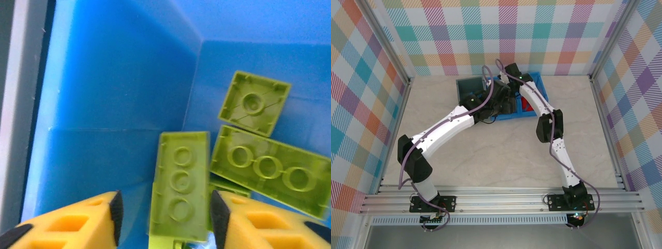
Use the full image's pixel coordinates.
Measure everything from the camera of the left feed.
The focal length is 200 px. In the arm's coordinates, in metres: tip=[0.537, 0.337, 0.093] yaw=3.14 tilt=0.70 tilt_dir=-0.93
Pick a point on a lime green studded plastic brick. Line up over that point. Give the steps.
Lime green studded plastic brick: at (180, 189)
Where the gripper would land: (191, 187)
Error right in the image ≈ -0.006 m
Error up in the image ≈ -0.002 m
Image right, in the arm's axes = (cos(yaw), sin(yaw)) = (cos(3.14), sin(3.14)) = (-1.000, 0.002)
Image up, in the arm's axes = (-sin(yaw), cos(yaw)) = (-0.002, -1.000)
Move = error right × image right + error up × image up = -0.006 × (-1.000, 0.002) + (-0.002) × (-0.002, -1.000) = (0.006, 0.002) m
Goal = tip + move = (0.537, 0.337) + (0.006, 0.002) = (0.543, 0.339) m
Distance to move = √(0.006² + 0.002²) = 0.006 m
Lined up to begin with (within 0.02 m)? 0.006 < 0.02, so yes
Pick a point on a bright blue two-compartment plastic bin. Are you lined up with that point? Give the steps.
Bright blue two-compartment plastic bin: at (108, 98)
Where the gripper would land: (191, 187)
Error right in the image ≈ -0.022 m
Error up in the image ≈ 0.047 m
Image right, in the arm's axes = (cos(yaw), sin(yaw)) = (cos(3.14), sin(3.14)) = (-1.000, 0.002)
Image up, in the arm's axes = (-sin(yaw), cos(yaw)) = (-0.002, -1.000)
Move = error right × image right + error up × image up = -0.022 × (-1.000, 0.002) + 0.047 × (-0.002, -1.000) = (0.022, -0.047) m
Goal = tip + move = (0.537, 0.337) + (0.022, -0.047) = (0.559, 0.290) m
Distance to move = √(0.022² + (-0.047)²) = 0.052 m
Lined up (within 0.02 m)? 0.052 ≥ 0.02, so no
